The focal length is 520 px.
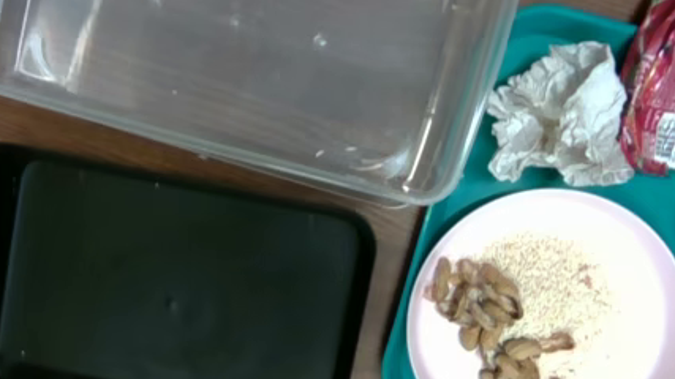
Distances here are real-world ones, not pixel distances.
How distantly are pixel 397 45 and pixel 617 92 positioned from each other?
0.465 feet

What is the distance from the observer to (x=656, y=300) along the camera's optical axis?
342 mm

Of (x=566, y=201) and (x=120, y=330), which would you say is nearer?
(x=566, y=201)

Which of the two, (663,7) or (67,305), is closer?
(663,7)

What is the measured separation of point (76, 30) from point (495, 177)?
0.993 feet

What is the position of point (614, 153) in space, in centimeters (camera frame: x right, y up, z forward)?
(16.3, 2.1, 30.4)

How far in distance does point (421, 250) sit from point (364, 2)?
17.4 centimetres

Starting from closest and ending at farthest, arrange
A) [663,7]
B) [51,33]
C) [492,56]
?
[492,56], [663,7], [51,33]

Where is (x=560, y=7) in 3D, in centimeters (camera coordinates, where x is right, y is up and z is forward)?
(14.5, 11.9, 34.3)

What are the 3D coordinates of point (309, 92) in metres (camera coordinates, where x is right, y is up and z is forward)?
(-0.020, 0.067, 0.361)

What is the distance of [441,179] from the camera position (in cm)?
26.4

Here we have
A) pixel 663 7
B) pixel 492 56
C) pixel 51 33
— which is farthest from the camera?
pixel 51 33

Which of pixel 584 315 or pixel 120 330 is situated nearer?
pixel 584 315

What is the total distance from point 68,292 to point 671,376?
42.3 cm

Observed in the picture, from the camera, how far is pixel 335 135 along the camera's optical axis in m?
0.36

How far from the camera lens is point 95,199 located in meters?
0.37

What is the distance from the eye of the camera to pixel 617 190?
35.4 cm

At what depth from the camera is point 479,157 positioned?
0.36m

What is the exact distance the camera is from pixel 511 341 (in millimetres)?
341

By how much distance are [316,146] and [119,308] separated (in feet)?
0.61

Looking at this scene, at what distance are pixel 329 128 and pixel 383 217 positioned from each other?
0.237 feet

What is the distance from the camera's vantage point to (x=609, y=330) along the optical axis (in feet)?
1.14

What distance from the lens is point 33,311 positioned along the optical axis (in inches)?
14.42
